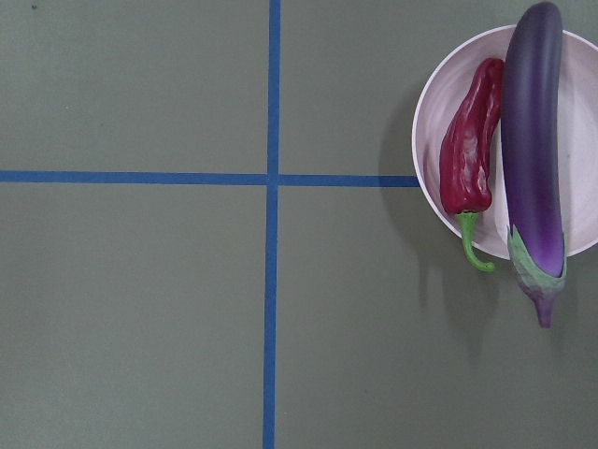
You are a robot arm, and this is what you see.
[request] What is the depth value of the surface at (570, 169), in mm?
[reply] 384
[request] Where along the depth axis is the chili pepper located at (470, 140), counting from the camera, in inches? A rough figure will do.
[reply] 14
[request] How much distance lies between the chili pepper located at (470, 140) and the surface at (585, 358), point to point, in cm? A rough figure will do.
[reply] 22
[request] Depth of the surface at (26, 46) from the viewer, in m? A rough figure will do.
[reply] 0.39
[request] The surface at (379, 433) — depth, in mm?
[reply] 378
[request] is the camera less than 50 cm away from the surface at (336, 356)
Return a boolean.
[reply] True
